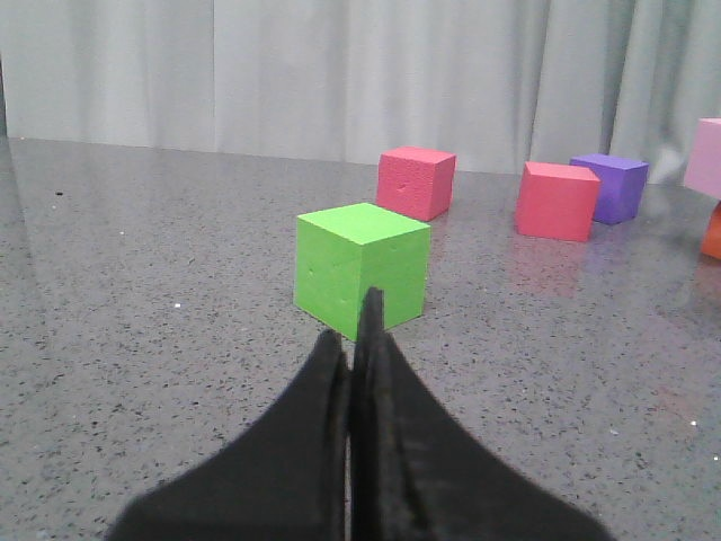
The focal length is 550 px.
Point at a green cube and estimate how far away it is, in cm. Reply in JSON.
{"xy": [358, 247], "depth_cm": 30.3}
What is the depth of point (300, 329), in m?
0.33
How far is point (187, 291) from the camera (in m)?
0.37
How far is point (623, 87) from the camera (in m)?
0.74
